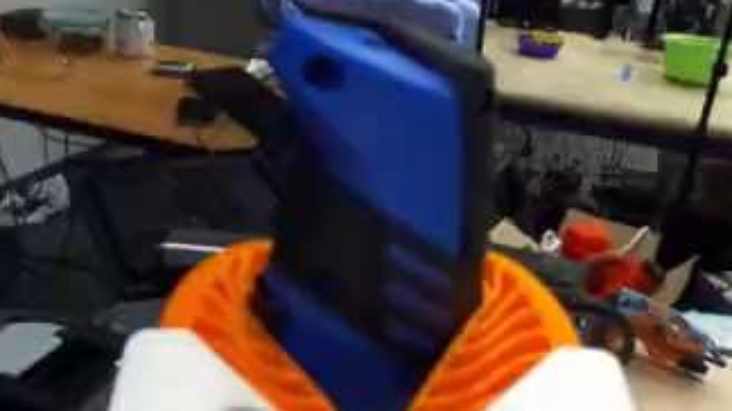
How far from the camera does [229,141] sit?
1.483m

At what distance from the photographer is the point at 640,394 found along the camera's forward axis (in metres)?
0.772

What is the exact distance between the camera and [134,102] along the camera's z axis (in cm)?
163.1

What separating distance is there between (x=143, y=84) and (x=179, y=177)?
730 mm

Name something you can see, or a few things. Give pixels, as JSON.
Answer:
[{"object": "blue handle", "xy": [376, 204]}]

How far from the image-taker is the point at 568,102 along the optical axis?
2033 mm

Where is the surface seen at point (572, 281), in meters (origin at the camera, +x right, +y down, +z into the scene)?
(0.213, 0.078, 0.859)

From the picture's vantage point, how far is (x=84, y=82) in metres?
1.719

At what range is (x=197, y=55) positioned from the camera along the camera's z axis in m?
1.994

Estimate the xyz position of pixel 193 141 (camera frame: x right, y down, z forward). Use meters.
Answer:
(-0.308, -0.115, 1.463)

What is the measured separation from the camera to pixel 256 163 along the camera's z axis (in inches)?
44.67

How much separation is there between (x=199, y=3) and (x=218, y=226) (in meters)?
2.459

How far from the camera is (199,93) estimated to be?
1694 millimetres

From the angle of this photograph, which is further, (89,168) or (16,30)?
(16,30)

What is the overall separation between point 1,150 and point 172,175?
193.9 cm

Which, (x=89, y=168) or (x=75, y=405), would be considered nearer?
(x=75, y=405)

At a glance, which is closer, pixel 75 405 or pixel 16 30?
pixel 75 405

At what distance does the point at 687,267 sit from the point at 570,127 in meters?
1.009
